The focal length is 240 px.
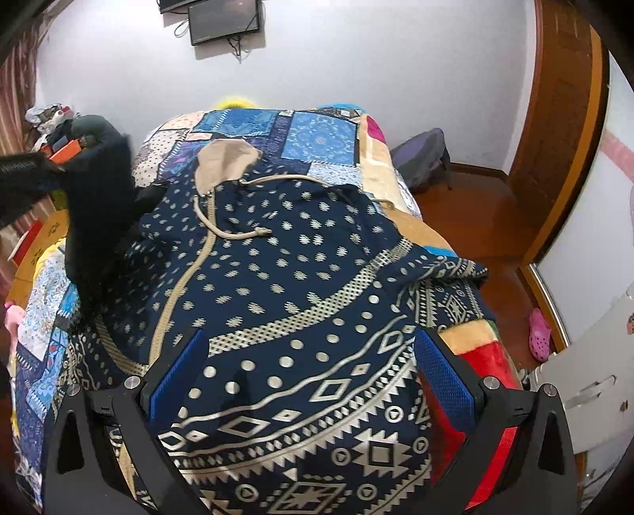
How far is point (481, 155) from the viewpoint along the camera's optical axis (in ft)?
4.764

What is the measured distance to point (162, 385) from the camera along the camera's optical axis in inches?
2.50

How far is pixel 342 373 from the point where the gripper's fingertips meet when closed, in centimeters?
4.8

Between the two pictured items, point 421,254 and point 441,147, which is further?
point 441,147

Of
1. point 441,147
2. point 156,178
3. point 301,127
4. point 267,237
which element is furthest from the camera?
point 441,147

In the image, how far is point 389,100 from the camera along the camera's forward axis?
121.6 centimetres

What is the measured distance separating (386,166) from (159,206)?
0.572 m

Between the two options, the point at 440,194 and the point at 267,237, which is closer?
the point at 267,237

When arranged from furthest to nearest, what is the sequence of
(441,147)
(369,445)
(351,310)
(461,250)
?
(441,147) → (461,250) → (351,310) → (369,445)

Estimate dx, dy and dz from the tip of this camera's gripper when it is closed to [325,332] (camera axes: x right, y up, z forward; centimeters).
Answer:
(1.1, -1.6, 4.9)

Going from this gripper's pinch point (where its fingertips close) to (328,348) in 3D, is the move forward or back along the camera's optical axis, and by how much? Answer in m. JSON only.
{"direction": "forward", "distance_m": 0.037}

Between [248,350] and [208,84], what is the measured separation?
1555mm

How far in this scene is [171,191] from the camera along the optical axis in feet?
1.228

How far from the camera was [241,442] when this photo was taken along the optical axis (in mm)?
108

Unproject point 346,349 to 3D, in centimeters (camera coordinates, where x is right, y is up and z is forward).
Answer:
(2.6, -6.2, 16.6)

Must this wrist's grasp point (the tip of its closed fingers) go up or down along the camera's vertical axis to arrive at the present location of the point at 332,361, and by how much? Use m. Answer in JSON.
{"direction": "down", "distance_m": 0.031}

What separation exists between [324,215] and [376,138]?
556 mm

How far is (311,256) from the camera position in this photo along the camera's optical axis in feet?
0.822

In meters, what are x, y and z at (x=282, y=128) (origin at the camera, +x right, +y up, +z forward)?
(-0.077, 0.380, 0.621)

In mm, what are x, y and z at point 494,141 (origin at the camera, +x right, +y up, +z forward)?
(1451, 949, 1335)

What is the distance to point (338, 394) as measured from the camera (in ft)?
0.456

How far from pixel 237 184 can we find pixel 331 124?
0.482 m

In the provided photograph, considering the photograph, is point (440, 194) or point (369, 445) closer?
point (369, 445)

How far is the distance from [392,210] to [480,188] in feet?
5.412

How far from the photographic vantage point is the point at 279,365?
0.149m

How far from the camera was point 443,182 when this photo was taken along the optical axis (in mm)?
1428

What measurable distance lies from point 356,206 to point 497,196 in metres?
1.787
